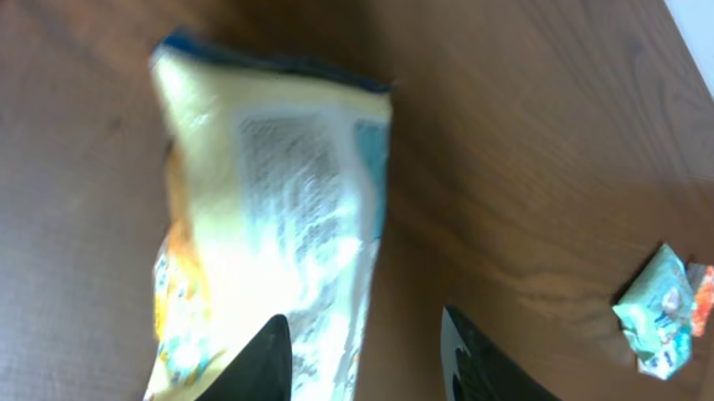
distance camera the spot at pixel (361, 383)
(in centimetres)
Close to 24.9 cm.

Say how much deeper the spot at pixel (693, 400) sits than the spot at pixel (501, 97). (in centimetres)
My estimate is 28.2 cm.

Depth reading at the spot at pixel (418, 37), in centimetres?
It's 24.8 cm away.

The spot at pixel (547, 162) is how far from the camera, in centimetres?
Looks like 33.3 cm.

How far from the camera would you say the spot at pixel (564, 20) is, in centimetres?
32.8 cm.

